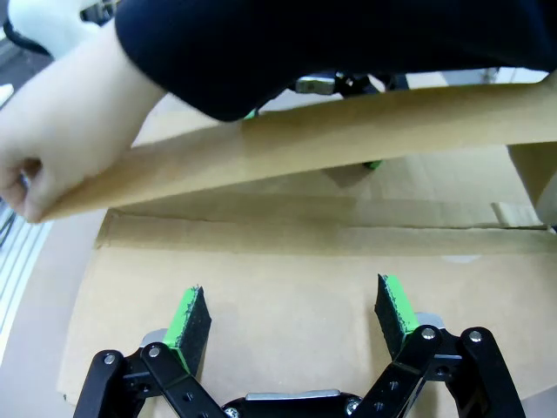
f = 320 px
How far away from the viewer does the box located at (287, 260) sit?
approx. 6.7 in
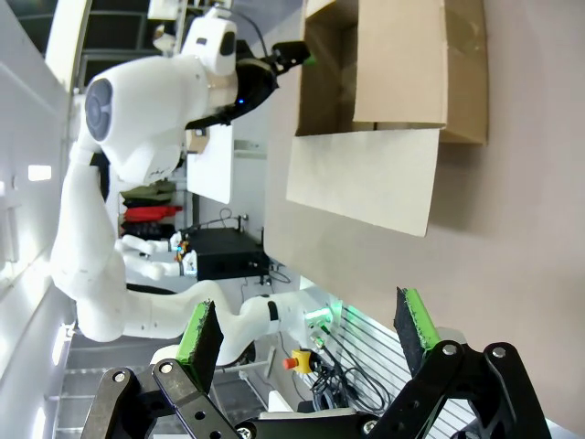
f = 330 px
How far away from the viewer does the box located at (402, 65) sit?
approx. 13.7 in
